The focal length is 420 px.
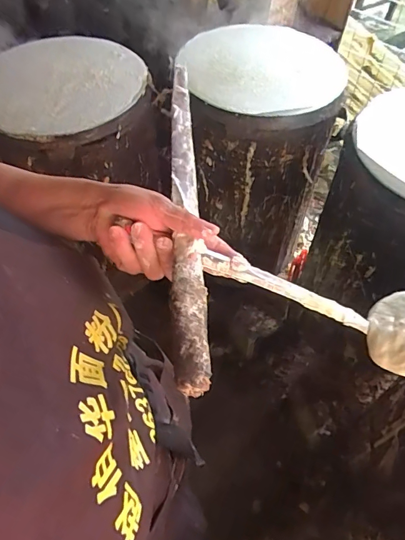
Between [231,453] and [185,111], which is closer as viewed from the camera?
[185,111]

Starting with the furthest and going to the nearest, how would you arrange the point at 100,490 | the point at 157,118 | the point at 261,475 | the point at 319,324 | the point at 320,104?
the point at 261,475 > the point at 319,324 > the point at 157,118 > the point at 320,104 > the point at 100,490

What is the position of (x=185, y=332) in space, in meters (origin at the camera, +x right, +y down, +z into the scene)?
(-0.012, 0.047, 0.310)

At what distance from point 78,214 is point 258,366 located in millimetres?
1160

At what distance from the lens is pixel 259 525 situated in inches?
46.11

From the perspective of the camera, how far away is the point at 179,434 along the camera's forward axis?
16.79 inches

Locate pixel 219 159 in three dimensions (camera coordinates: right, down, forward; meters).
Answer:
(0.038, -0.246, 0.928)

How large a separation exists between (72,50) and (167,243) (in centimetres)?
78.7

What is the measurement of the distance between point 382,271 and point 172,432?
0.597 meters

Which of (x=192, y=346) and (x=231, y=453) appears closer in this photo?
(x=192, y=346)

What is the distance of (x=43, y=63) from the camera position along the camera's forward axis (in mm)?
878

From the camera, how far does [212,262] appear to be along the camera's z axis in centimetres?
37.8

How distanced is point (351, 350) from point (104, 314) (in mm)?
864

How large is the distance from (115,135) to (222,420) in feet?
3.095

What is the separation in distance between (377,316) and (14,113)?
2.421ft

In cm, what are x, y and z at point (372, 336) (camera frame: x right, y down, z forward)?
(17.1, 6.7, 42.1)

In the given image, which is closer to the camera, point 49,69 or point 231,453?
point 49,69

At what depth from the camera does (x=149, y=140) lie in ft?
3.089

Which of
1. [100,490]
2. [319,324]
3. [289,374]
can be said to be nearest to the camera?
[100,490]

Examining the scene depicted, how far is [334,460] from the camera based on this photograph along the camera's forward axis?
4.001 feet

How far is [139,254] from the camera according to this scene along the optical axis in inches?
14.14

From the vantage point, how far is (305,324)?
1.170m

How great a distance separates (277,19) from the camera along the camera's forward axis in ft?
3.802
